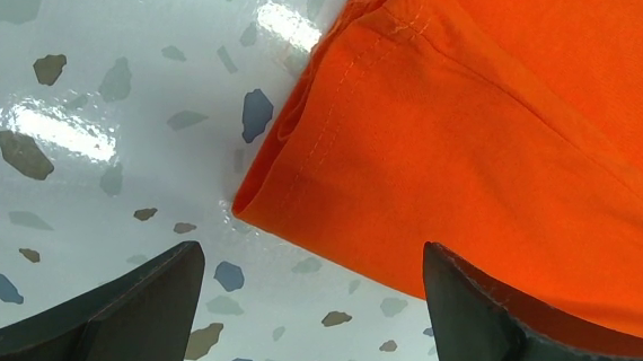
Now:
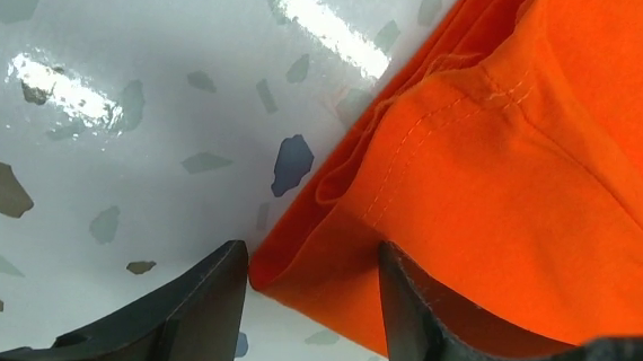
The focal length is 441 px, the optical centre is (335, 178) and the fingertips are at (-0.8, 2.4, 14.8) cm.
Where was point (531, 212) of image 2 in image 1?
[464, 133]
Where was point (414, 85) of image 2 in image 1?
[340, 33]
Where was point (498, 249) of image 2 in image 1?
[443, 170]
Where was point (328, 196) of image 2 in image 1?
[285, 133]
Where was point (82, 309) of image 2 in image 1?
[102, 255]
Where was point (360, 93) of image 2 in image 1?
[302, 48]
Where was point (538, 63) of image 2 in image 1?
[433, 1]
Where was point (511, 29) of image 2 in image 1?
out of view
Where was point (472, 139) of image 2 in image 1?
[397, 73]
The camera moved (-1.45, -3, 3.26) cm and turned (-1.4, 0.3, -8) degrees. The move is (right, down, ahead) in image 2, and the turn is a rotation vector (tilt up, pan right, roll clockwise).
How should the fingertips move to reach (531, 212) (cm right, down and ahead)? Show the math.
In image 1: (464, 133)
Lens distortion: small
Without the rotation = (464, 133) rotated by (1.4, -0.3, 8) degrees = (468, 140)
Disparity in y = 140 - 212 = -72 px
Pixels from centre = 140 - 178 = -38 px
Depth = (focal length * move down - pixels from centre * move ahead) / disparity = (441 * (-3) - (-38) * 3.26) / (-72) = (-1323 - (-123.88)) / (-72) = -1199.12 / (-72) = 16.7 cm
Right of the camera = (x - centre x) * depth / focal length = (531 - 335) * 16.7 / 441 = 7.4 cm
Down from the camera = (y - centre y) * depth / focal length = (212 - 178) * 16.7 / 441 = 1.3 cm
Offset = (right, down, depth) - fingertips = (7.4, 1.3, 16.7) - (-0.8, 2.4, 14.8) = (8.2, -1.1, 1.9) cm
Between the fingers? no
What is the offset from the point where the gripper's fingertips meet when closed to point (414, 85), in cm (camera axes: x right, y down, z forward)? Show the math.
In image 1: (340, 33)
Lens distortion: small
Without the rotation = (340, 33) rotated by (1.4, -0.3, 8) degrees = (359, 23)
Disparity in y = 23 - 85 = -62 px
Pixels from centre = 23 - 178 = -155 px
Depth = (focal length * move down - pixels from centre * move ahead) / disparity = (441 * (-3) - (-155) * 3.26) / (-62) = (-1323 - (-505.3)) / (-62) = -817.7 / (-62) = 13.2 cm
Right of the camera = (x - centre x) * depth / focal length = (414 - 335) * 13.2 / 441 = 2.4 cm
Down from the camera = (y - centre y) * depth / focal length = (85 - 178) * 13.2 / 441 = -2.8 cm
Offset = (right, down, depth) - fingertips = (2.4, -2.8, 13.2) - (-0.8, 2.4, 14.8) = (3.2, -5.2, -1.6) cm
Between the fingers? no
